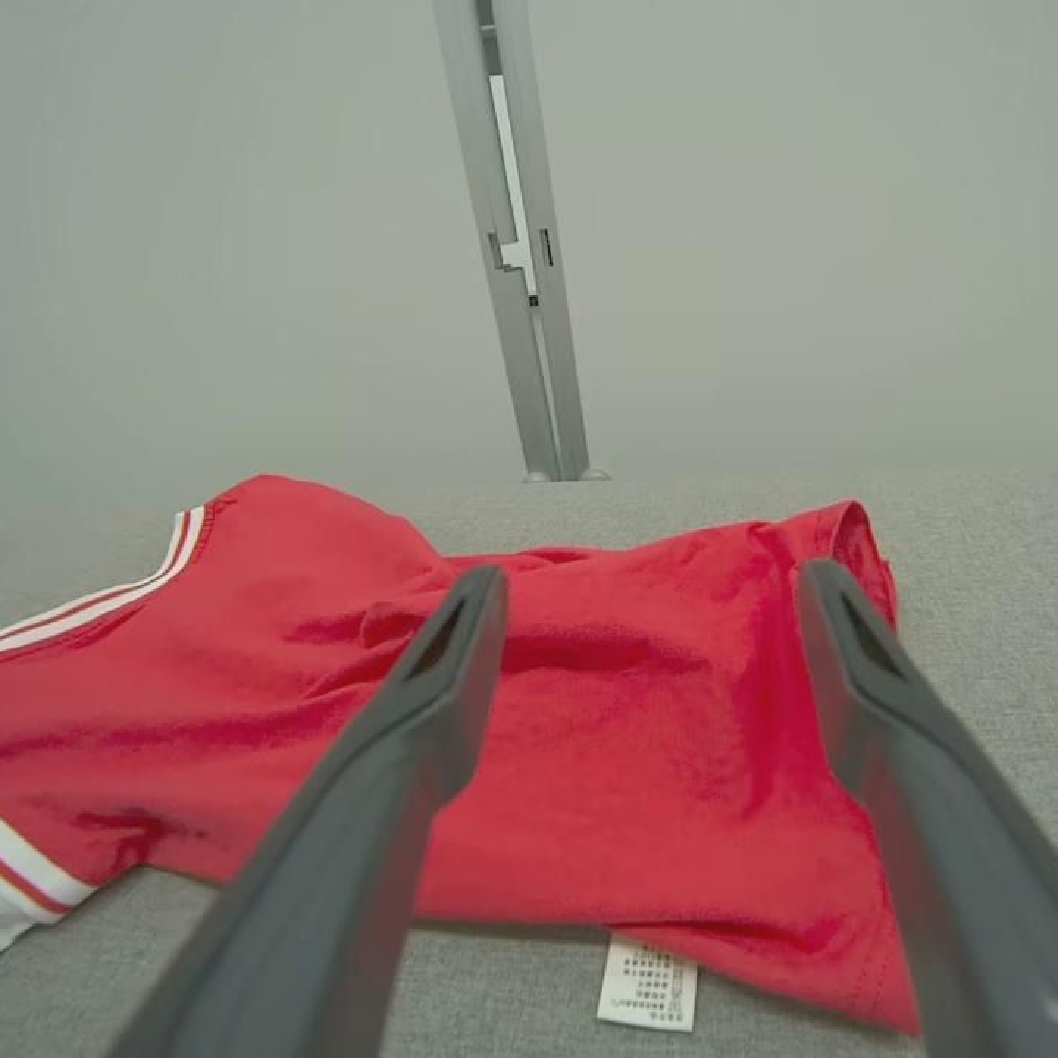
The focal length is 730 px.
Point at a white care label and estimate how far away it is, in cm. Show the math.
Position in the image: (648, 986)
Endpoints: (605, 976), (696, 993)
Size in the image = √((696 − 605)² + (993 − 976)²) = 93 px
Real size ≈ 2.5 cm
Depth = focal length × real size / size in the image = 730 × 2.5 / 93 = 19.6 cm
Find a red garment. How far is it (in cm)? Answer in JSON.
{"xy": [100, 739], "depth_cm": 27.7}
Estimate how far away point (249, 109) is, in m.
0.701
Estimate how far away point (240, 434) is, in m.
0.875
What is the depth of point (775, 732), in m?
0.253
